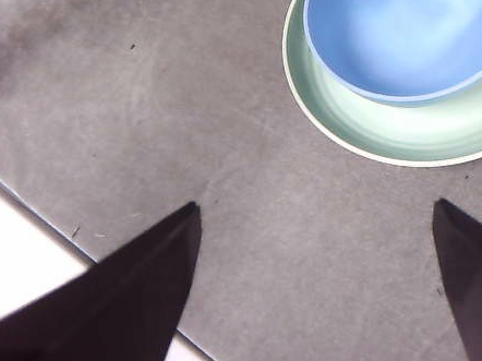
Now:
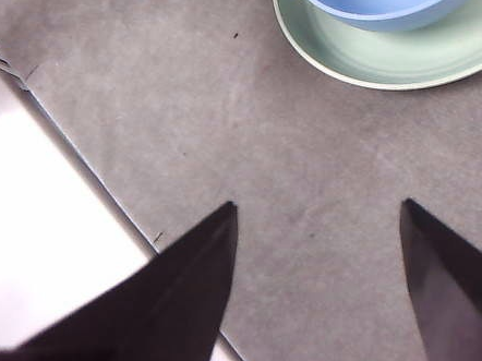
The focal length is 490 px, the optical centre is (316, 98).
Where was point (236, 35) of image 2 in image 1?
[132, 46]
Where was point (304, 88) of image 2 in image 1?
[198, 82]
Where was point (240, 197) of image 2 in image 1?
[149, 183]
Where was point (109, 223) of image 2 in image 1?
[27, 229]
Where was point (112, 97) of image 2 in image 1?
[19, 117]
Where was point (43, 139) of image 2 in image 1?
out of view
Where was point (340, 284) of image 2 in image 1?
[243, 235]
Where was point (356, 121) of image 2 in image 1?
[244, 102]
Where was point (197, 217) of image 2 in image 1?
[112, 207]
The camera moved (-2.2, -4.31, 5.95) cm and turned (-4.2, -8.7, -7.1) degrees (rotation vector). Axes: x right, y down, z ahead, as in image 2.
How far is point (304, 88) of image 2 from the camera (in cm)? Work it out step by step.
In image 1: (198, 82)
Lens distortion: small
With the camera's turn undone = (198, 82) rotated by (4.2, 8.7, 7.1) degrees = (279, 37)
Shift in y = 37 - 88 = -51 px
Pixels from centre = 37 - 98 = -61 px
Depth = (focal length × move down - pixels from centre × move ahead) / shift = (490 × (-4.31) - (-61) × 5.95) / (-51) = (-2111.9 - (-362.95)) / (-51) = -1748.95 / (-51) = 34.3 cm
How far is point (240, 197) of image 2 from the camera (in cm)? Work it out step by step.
In image 1: (149, 183)
Lens distortion: small
With the camera's turn undone = (149, 183) rotated by (4.2, 8.7, 7.1) degrees = (223, 128)
Shift in y = 128 - 197 = -69 px
Pixels from centre = 128 - 98 = 30 px
Depth = (focal length × move down - pixels from centre × move ahead) / shift = (490 × (-4.31) - 30 × 5.95) / (-69) = (-2111.9 - 178.5) / (-69) = -2290.4 / (-69) = 33.2 cm
